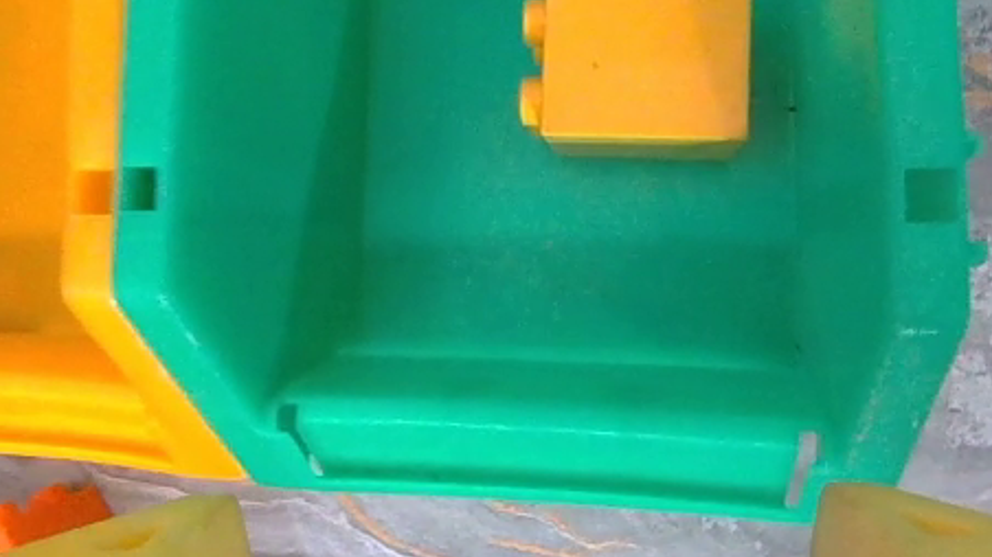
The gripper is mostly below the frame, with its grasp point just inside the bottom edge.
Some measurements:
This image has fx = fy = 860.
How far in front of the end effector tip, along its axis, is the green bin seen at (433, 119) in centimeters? about 12.1 centimeters
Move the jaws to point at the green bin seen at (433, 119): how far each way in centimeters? left 2.1 centimeters, up 0.5 centimeters
